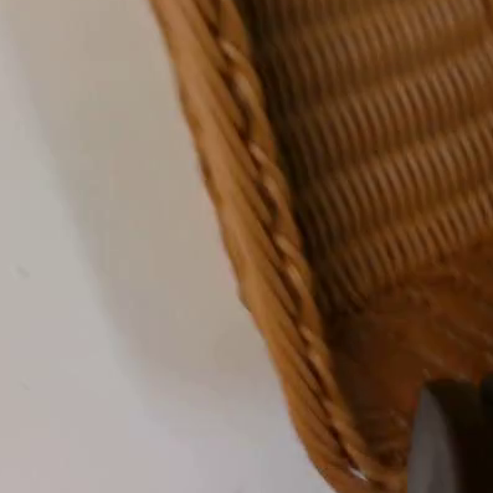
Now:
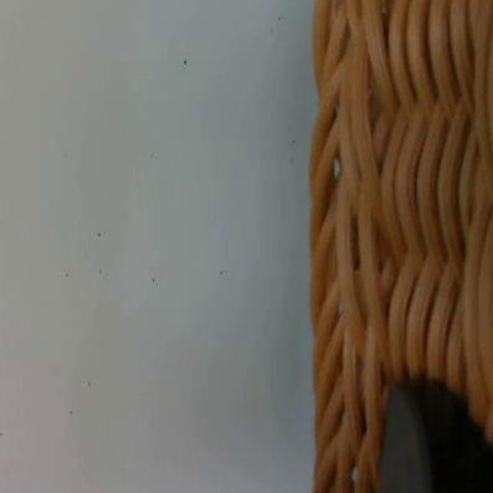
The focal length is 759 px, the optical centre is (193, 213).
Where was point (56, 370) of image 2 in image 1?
[144, 119]
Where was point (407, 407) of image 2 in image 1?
on the gripper
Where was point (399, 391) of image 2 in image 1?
on the gripper
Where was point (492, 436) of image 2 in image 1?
on the gripper
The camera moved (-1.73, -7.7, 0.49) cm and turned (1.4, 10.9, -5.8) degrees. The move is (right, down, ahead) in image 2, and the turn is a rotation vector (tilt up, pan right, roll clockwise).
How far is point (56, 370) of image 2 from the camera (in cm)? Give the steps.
In image 1: (144, 119)
Lens distortion: small
With the camera's turn undone = (144, 119) rotated by (-1.4, -10.9, 5.8) degrees = (5, 123)
Disparity in y = 123 − 370 = -247 px
Pixels from centre = 123 − 213 = -90 px
Depth = (focal length × move down − pixels from centre × move ahead) / disparity = (759 × (-7.7) − (-90) × 0.49) / (-247) = (-5844.3 − (-44.1)) / (-247) = -5800.2 / (-247) = 23.5 cm
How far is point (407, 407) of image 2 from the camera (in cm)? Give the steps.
In image 1: it moves with the camera, so can't triangulate
Depth ≈ 10.8 cm
